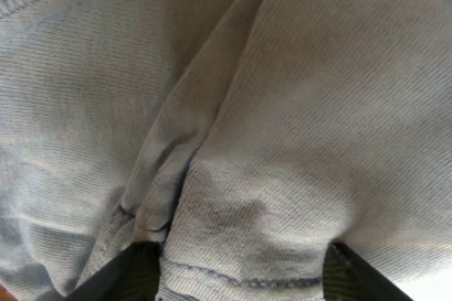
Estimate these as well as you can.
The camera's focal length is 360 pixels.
How much should the hand move in the plane at right angles to the fingers to point right at the grey garment seen at x=281, y=70? Roughly is fine. 1 centimetre right / 5 centimetres up
